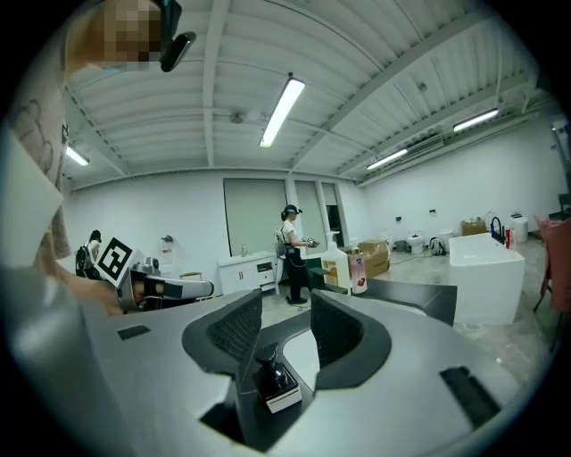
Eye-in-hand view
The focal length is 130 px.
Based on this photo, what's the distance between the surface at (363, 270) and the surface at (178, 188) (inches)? Close to 129.2 in.
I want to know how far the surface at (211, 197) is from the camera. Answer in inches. Looks like 103.0 in.
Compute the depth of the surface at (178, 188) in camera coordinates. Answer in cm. Depth: 232.8 cm.
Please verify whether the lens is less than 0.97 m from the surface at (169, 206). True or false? False.
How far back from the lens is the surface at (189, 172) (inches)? 96.7 in.
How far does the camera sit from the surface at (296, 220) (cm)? 336.3 cm or so.
